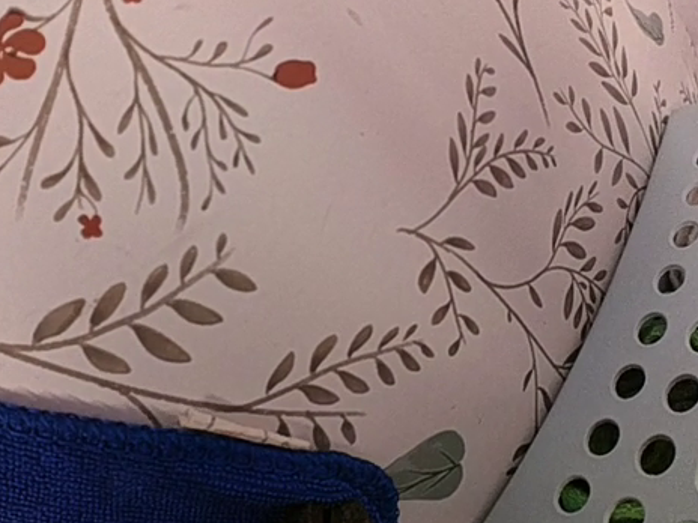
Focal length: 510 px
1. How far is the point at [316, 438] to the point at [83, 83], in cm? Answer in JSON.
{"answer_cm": 7.6}
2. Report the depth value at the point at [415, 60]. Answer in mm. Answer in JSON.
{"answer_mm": 101}
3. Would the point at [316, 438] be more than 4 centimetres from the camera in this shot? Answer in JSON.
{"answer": true}
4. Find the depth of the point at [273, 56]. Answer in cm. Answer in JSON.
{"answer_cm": 8.6}
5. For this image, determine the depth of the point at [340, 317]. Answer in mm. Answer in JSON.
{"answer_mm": 96}
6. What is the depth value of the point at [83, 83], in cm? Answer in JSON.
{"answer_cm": 7.1}
